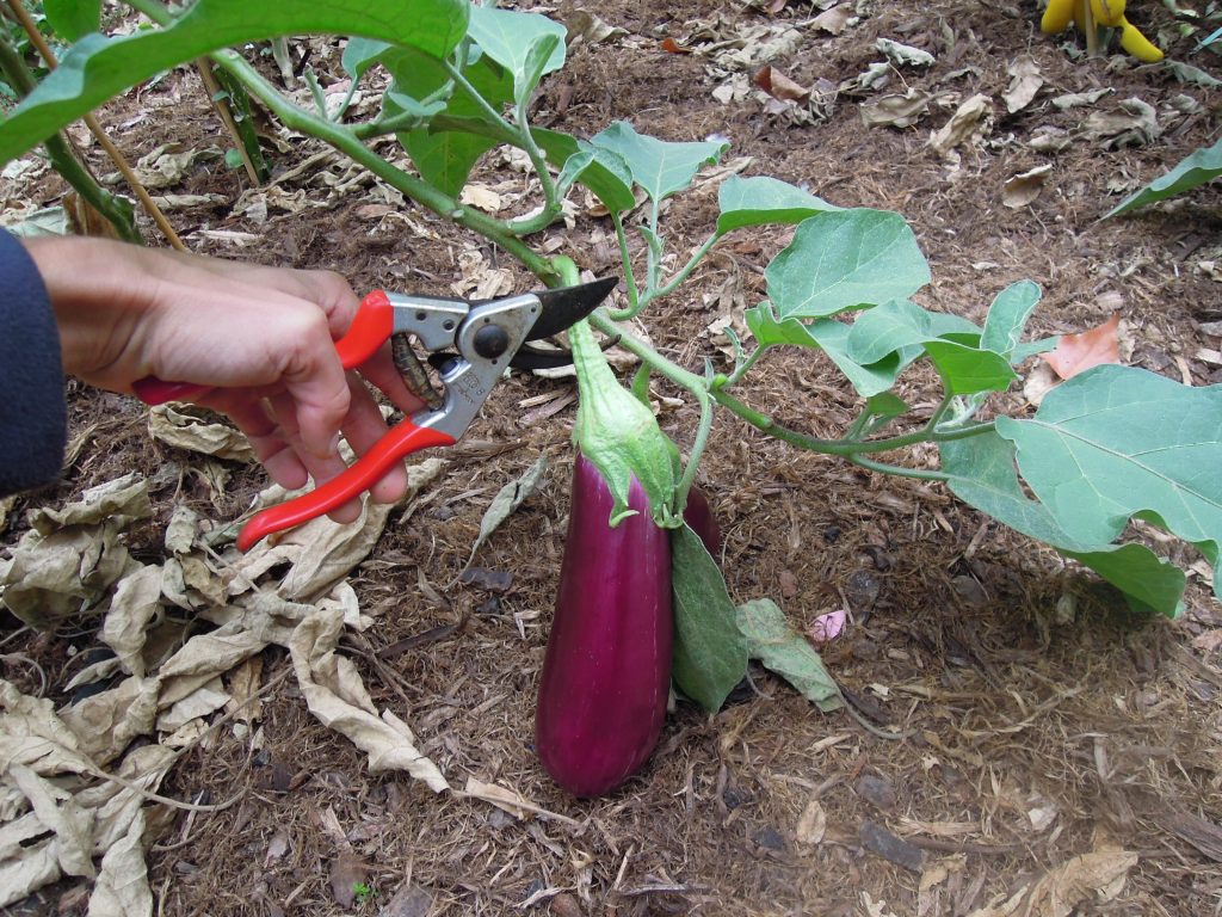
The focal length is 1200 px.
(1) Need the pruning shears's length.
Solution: I'd say 21.2 centimetres.
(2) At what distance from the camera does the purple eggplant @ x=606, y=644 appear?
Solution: The depth is 56.7 centimetres.
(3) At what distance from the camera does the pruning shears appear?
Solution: Around 57.2 centimetres.
